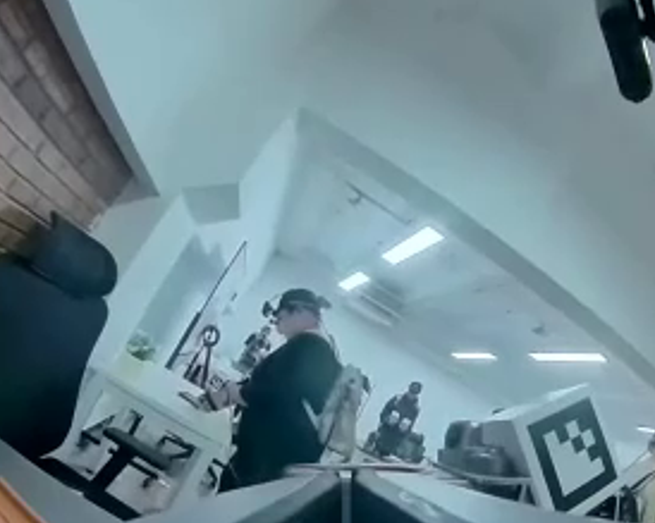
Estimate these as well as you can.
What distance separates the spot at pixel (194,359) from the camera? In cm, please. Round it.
roughly 263 cm
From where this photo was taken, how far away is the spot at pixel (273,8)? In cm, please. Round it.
roughly 114 cm
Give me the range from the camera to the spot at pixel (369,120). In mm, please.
roughly 1603 mm
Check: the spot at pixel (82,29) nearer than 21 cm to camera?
no
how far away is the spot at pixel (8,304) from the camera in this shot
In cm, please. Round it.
roughly 68 cm
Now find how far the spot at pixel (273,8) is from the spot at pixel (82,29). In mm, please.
roughly 816 mm
